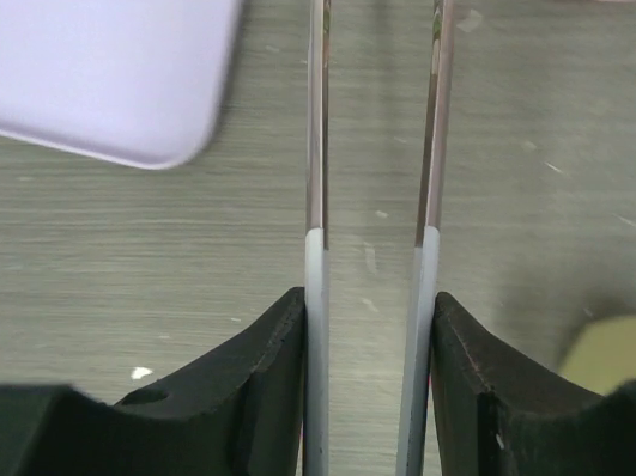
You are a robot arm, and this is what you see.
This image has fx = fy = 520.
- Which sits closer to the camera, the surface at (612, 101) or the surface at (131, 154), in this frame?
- The surface at (612, 101).
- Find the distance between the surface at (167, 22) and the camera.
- 29.2 cm.
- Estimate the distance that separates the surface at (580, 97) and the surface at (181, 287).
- 24.4 cm.
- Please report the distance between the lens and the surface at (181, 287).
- 30.9 cm.
